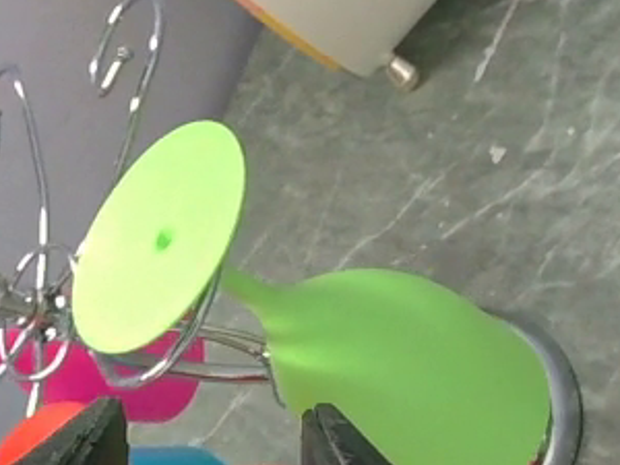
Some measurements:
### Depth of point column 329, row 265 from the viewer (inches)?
25.9

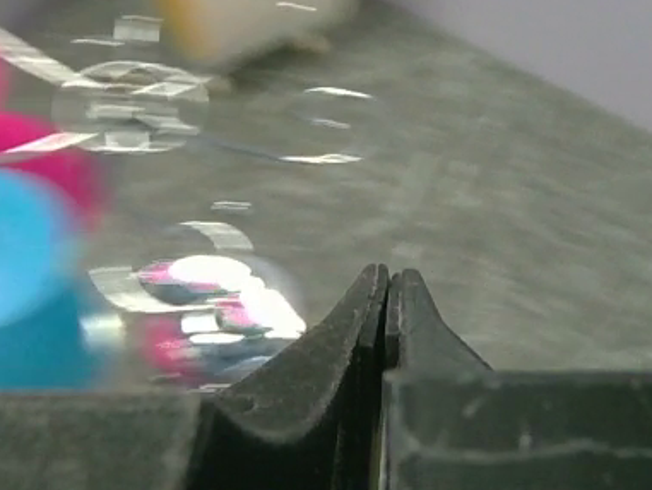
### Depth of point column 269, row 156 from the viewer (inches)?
28.2

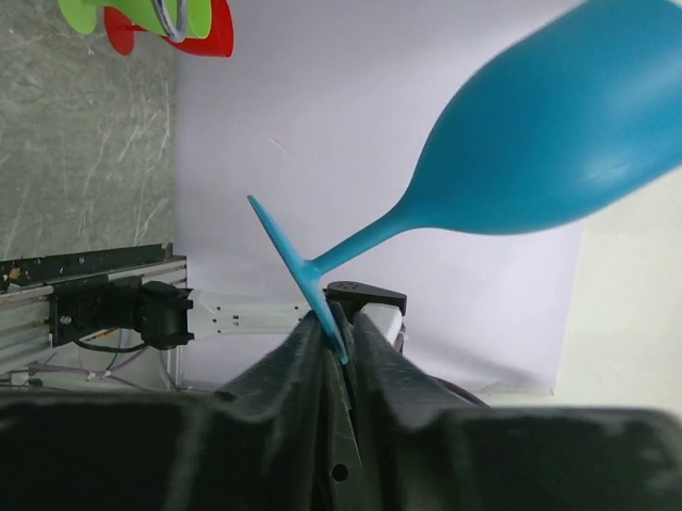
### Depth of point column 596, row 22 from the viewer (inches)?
6.1

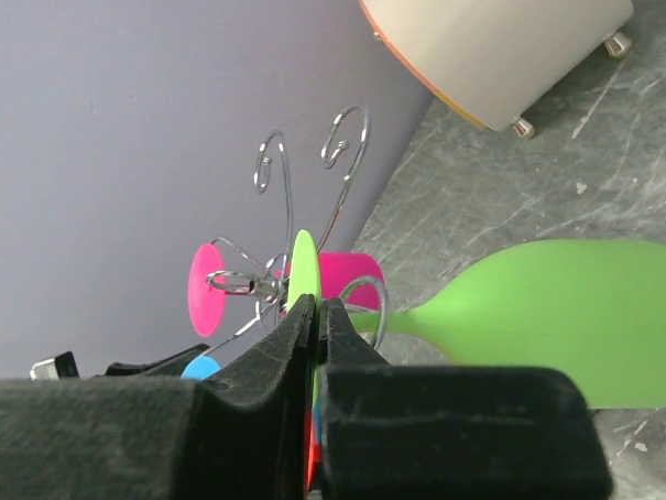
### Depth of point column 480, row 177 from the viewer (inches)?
23.1

